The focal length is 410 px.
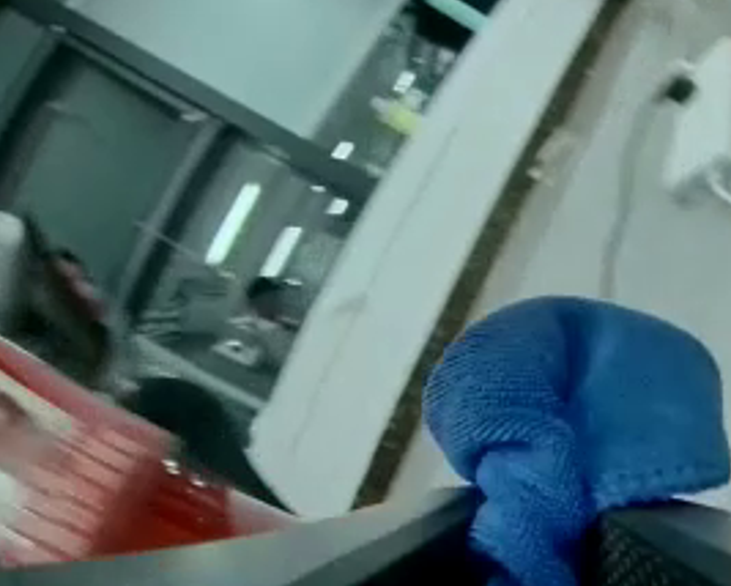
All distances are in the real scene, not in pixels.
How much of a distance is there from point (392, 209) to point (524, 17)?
79.9 cm

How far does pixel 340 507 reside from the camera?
1168mm

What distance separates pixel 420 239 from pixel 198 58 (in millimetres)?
1141

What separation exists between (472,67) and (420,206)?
0.488 m

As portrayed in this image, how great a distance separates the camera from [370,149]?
1445 millimetres

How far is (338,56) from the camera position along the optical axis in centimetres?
150.9

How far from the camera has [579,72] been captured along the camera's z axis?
1.126 meters

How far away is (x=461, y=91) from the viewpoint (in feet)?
3.904

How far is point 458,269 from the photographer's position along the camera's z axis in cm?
115.6

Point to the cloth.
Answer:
(565, 423)

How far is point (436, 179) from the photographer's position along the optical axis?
3.881 feet

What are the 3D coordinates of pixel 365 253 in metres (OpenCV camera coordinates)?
(-0.002, -0.111, 1.208)

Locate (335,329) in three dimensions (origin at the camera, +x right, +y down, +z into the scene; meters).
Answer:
(-0.084, 0.102, 1.208)

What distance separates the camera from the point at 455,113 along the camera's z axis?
1187 millimetres

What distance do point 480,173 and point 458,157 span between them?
0.082m
